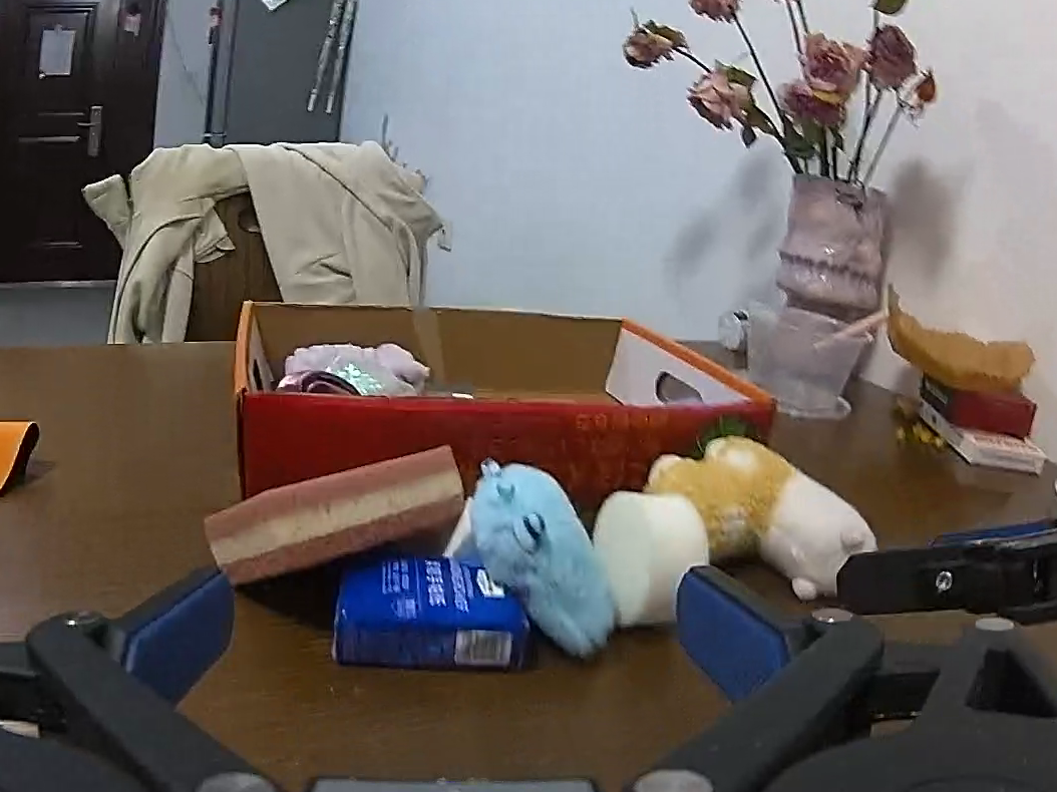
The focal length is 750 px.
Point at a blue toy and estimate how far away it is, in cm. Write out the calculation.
Location: (531, 538)
Edge pixels: (478, 483), (614, 623)
Apparent span = sqrt((614 - 478)^2 + (623 - 483)^2) = 195 px
Physical span ≈ 8.1 cm
Depth = focal length * physical span / apparent span = 750 * 8.1 / 195 = 31.2 cm
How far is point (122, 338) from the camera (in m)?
1.099
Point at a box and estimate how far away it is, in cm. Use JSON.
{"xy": [519, 412], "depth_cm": 40.2}
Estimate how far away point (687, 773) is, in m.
0.063
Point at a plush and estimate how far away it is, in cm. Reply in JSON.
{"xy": [753, 502], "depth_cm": 37.3}
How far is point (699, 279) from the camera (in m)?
1.180
